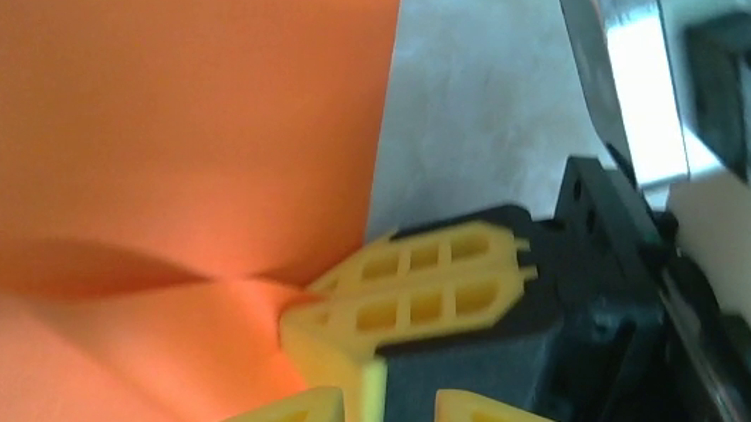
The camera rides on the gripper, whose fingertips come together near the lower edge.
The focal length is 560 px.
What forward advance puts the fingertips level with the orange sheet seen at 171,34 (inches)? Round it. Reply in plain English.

Along the gripper's pointing direction, the orange sheet seen at 171,34 lies ahead of the fingertips by 2 inches.

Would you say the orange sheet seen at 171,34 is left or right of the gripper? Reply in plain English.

In the photo, the orange sheet seen at 171,34 is found to the left of the gripper.

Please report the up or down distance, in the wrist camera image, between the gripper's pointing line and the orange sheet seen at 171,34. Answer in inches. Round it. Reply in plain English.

Aligning the fingers with the orange sheet seen at 171,34, as seen in the wrist camera, takes a vertical move of 2 inches up.

